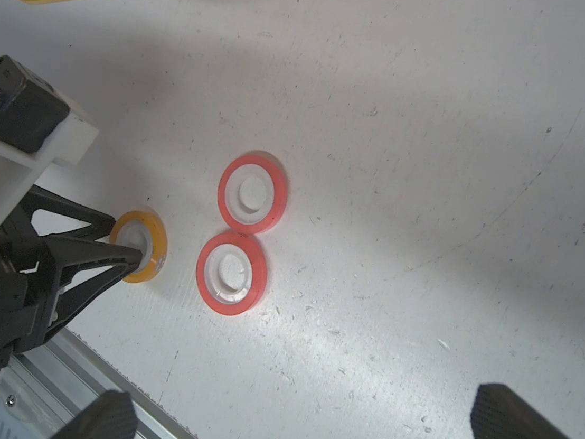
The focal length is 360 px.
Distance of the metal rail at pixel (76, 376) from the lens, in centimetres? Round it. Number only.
30
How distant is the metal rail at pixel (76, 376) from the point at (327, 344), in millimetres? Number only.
220
